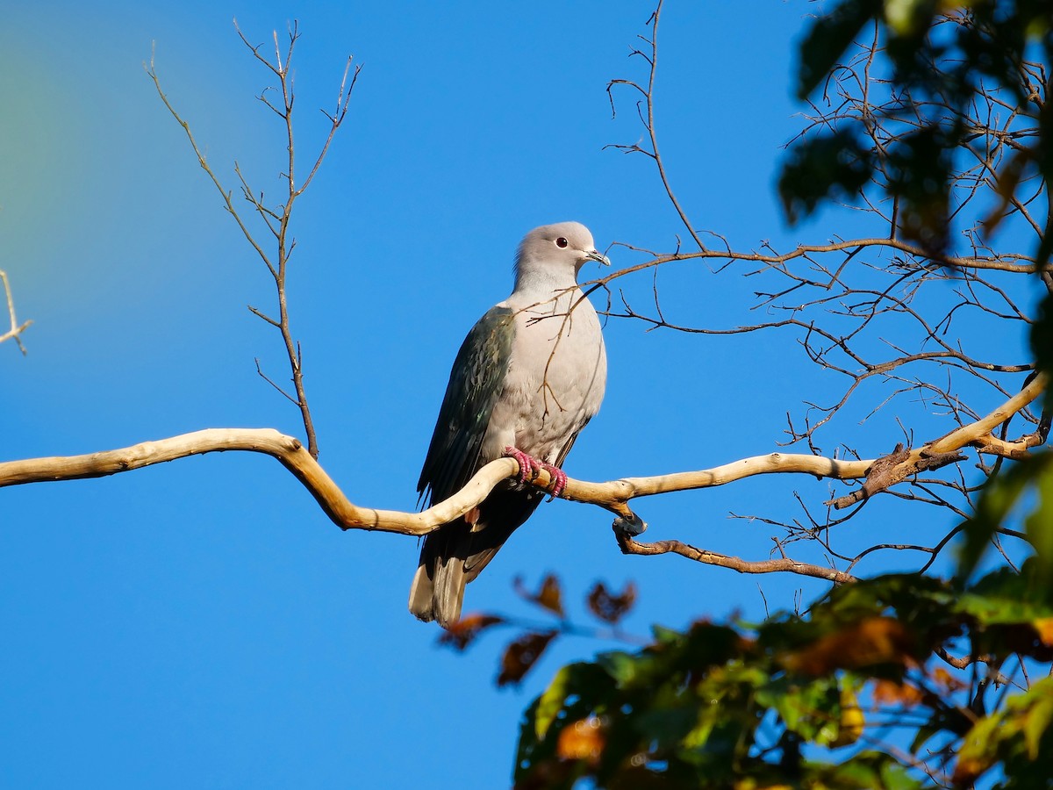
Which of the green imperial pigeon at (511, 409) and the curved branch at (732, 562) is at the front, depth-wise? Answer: the curved branch
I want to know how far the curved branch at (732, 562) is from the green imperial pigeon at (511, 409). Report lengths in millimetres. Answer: 396 millimetres
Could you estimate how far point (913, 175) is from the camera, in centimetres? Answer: 84 centimetres
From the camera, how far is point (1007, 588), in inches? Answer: 35 inches
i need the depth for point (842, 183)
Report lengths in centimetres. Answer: 84 centimetres
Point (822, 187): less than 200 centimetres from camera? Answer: yes
